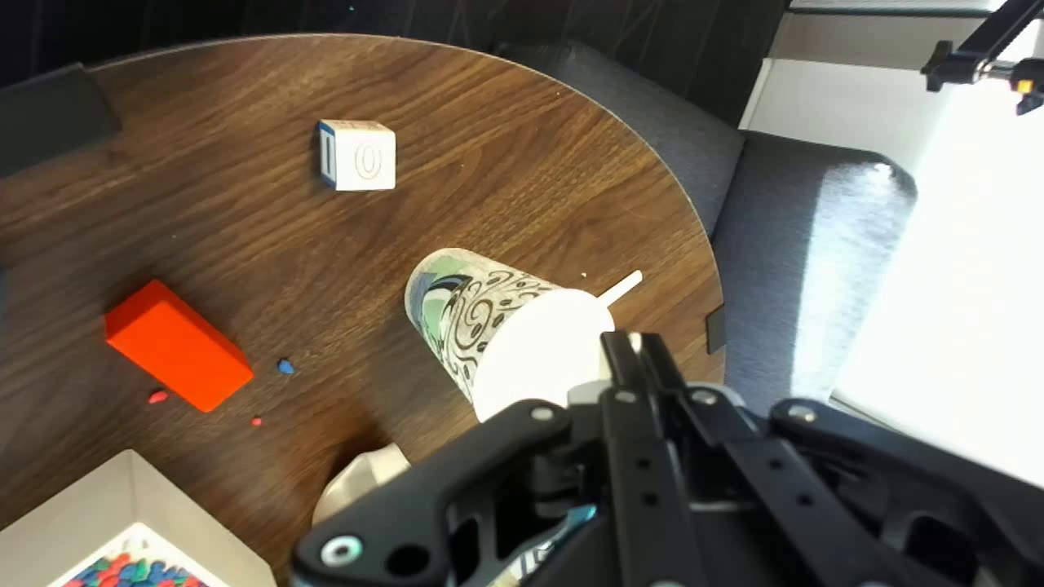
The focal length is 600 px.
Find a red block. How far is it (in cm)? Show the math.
Pixel: (178, 344)
Endpoints: (122, 301), (231, 395)
Apparent size = √((231 − 122)² + (395 − 301)²) = 144 px
Real size ≈ 6.6 cm
Depth = focal length × real size / apparent size = 600 × 6.6 / 144 = 27.5 cm
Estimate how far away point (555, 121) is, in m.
0.394
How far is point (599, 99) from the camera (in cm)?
123.8
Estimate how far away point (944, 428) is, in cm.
161.0
